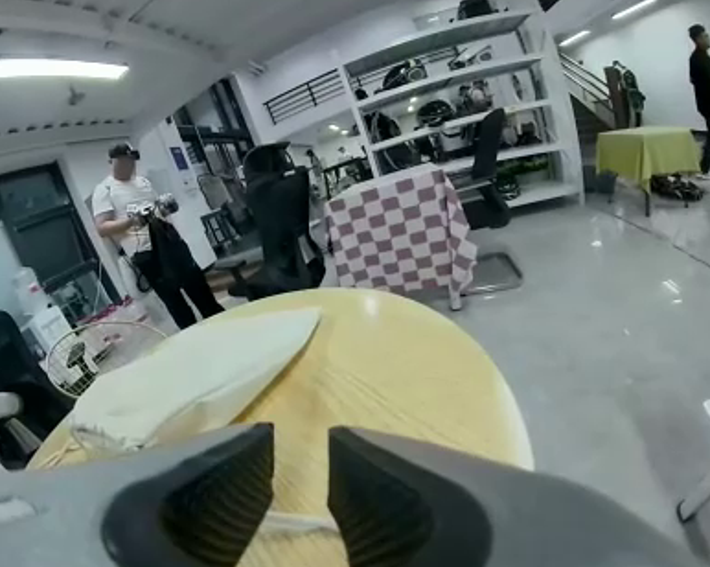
Which is further into the scene, pixel (61, 416) or pixel (114, 358)?
Answer:
Pixel (114, 358)
Of the two, pixel (280, 74) and pixel (337, 212), which is closest to the camera?
Answer:
Pixel (337, 212)
If you stretched a string from pixel (74, 227) straight to pixel (61, 416), how long would it be?
Answer:
Approximately 3.27 m
Which of these is closer to the viewer: pixel (412, 181) or pixel (105, 94)?
Answer:
Pixel (412, 181)
